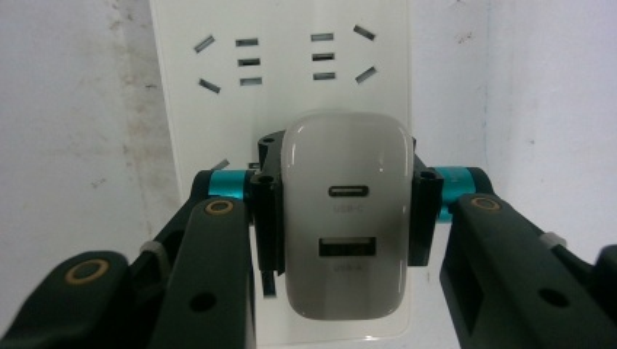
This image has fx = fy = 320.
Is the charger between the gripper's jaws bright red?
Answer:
No, it is white.
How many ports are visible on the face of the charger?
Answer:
There are two ports on the face of the charger.
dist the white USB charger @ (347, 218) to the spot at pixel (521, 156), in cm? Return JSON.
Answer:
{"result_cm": 10.6}
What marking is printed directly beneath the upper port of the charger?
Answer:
The marking beneath the upper port reads "USB-C".
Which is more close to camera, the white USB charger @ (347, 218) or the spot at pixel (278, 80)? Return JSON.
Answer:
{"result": "white USB charger @ (347, 218)"}
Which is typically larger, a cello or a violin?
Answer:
A cello is typically larger than a violin.
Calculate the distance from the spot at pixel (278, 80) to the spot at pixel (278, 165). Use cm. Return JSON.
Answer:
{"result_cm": 3.4}
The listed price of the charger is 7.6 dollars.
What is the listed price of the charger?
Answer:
The listed price of the charger is 7.6 dollars.
